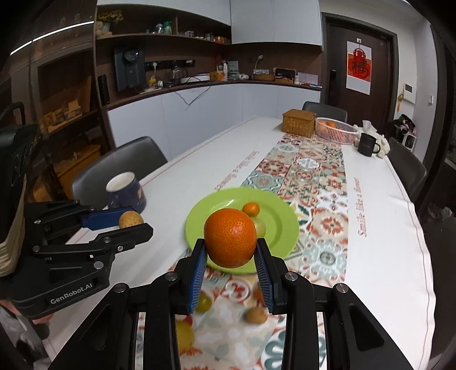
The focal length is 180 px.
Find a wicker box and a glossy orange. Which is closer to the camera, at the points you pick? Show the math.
Wicker box: pixel (298, 122), depth ≈ 76.9 cm
Glossy orange: pixel (230, 233), depth ≈ 10.1 cm
Comparison: 10.1 < 76.9
Answer: glossy orange
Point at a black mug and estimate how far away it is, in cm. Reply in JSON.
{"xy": [366, 145], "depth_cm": 61.7}
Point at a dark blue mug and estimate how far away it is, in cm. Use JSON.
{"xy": [124, 189], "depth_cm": 33.2}
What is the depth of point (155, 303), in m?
0.053
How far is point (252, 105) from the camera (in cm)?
185.1
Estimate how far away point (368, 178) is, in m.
0.488
